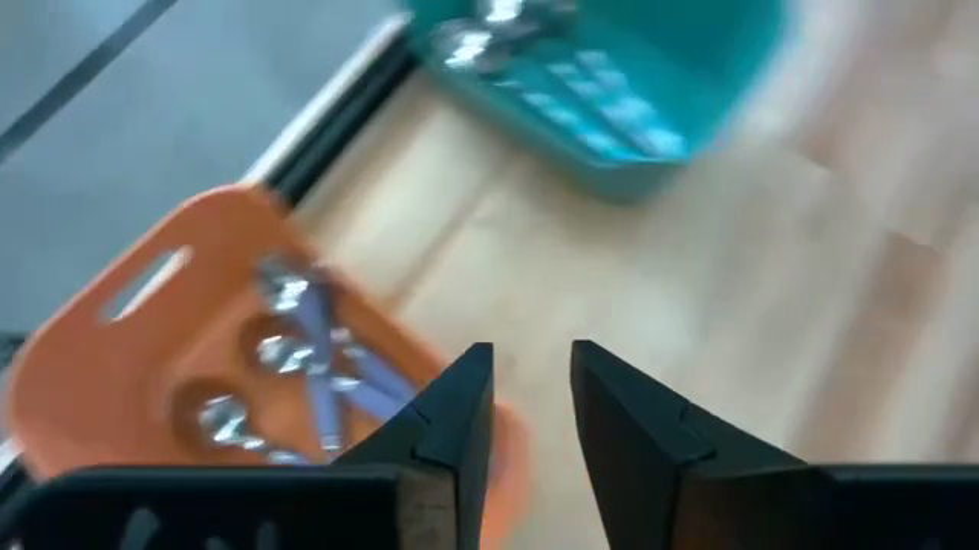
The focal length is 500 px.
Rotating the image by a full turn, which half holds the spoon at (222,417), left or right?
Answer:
left
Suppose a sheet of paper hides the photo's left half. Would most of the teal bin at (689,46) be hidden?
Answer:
no
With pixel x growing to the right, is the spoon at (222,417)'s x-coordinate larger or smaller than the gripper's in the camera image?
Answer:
smaller
